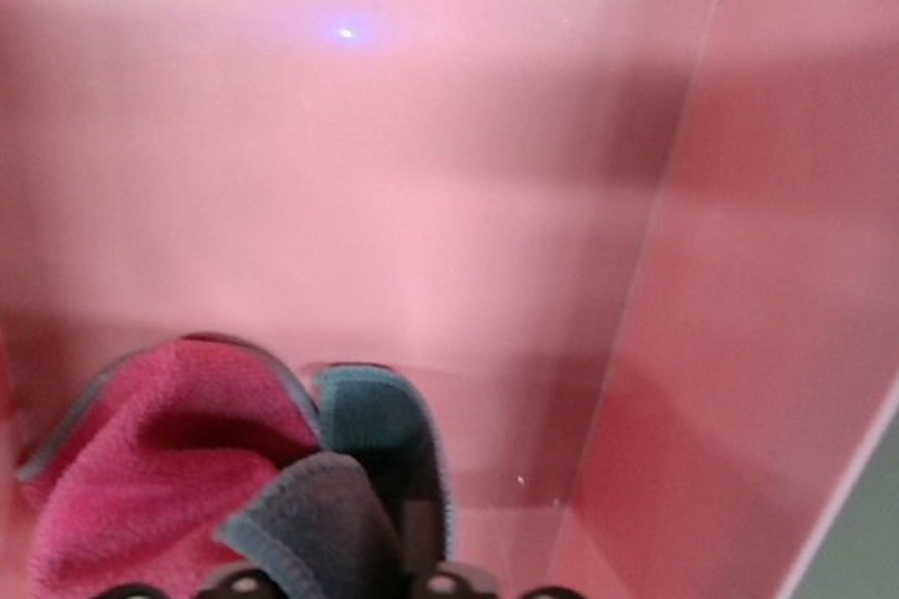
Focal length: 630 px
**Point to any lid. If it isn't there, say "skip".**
skip

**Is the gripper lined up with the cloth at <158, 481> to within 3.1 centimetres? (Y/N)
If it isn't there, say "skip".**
N

